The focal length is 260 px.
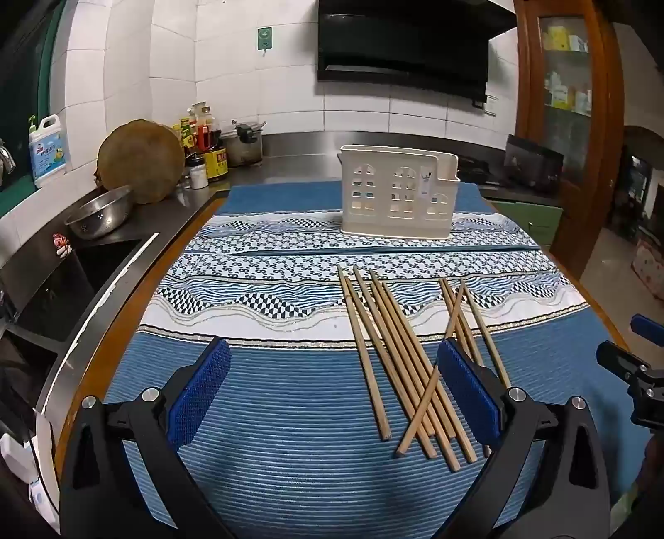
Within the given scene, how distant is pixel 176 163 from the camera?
2.134 feet

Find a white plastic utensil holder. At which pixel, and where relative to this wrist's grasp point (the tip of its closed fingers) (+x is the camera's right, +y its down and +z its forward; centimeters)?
[399, 193], offset (10.0, -15.1, 24.7)

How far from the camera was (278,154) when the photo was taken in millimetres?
1169

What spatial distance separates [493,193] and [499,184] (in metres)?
0.125

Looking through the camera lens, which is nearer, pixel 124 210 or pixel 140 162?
pixel 124 210

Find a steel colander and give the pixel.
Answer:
(100, 218)

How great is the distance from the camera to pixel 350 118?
1.116m

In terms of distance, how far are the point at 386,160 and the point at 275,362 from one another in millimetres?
308

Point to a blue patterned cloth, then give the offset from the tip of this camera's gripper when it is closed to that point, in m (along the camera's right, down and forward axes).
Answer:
[291, 435], offset (-0.035, 0.100, 0.041)

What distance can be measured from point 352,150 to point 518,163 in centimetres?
109.9

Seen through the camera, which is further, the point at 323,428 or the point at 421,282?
the point at 421,282

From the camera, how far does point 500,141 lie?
117.5cm

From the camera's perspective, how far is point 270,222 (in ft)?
1.550

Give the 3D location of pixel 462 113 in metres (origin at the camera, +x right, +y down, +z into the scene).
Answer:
(0.705, -0.855, 1.095)

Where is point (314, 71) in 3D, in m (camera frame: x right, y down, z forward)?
(-0.095, -0.946, 0.956)

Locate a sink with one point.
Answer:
(62,286)

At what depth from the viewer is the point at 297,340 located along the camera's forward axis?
25.4 cm

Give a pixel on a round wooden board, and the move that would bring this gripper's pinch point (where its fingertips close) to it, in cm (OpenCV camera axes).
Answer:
(141,162), offset (-63.7, -38.5, 48.1)

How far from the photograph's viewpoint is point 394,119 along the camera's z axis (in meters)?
1.126

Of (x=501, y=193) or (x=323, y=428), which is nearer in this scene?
(x=323, y=428)

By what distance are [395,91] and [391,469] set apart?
1.397 metres

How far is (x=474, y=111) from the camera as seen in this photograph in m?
1.084
